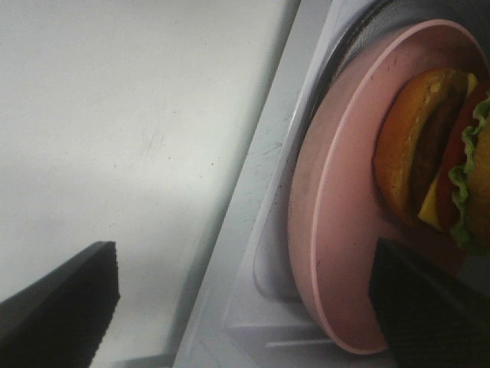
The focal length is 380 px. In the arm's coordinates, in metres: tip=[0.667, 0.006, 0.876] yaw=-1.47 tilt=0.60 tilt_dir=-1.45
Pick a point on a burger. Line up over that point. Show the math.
Burger: at (429, 153)
Where the gripper would land: (120, 164)
Gap right in the picture ≈ 0.152 m
Gap up in the picture ≈ 0.004 m
Picture right, in the arm's axes = (cos(yaw), sin(yaw)) = (cos(-1.47), sin(-1.47)) = (0.101, -0.995)
Picture up, in the arm's axes = (-sin(yaw), cos(yaw)) = (0.995, 0.101)
Move = gap right × picture right + gap up × picture up = 0.152 × (0.101, -0.995) + 0.004 × (0.995, 0.101) = (0.019, -0.151) m
New position = tip + move = (0.667, 0.006) + (0.019, -0.151) = (0.686, -0.145) m
Length of the move = √(0.019² + (-0.151)²) = 0.152 m
Lined up before moving (within 0.02 m)? 0.152 ≥ 0.02, so no
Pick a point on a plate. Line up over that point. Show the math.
Plate: at (337, 208)
Where the gripper would land: (120, 164)
Gap right in the picture ≈ 0.120 m
Gap up in the picture ≈ -0.037 m
Picture right, in the arm's axes = (cos(yaw), sin(yaw)) = (cos(-1.47), sin(-1.47)) = (0.101, -0.995)
Picture up, in the arm's axes = (-sin(yaw), cos(yaw)) = (0.995, 0.101)
Move = gap right × picture right + gap up × picture up = 0.120 × (0.101, -0.995) + (-0.037) × (0.995, 0.101) = (-0.025, -0.123) m
New position = tip + move = (0.667, 0.006) + (-0.025, -0.123) = (0.642, -0.117) m
Length of the move = √((-0.025)² + (-0.123)²) = 0.126 m
Lined up before moving (within 0.02 m)? 0.126 ≥ 0.02, so no
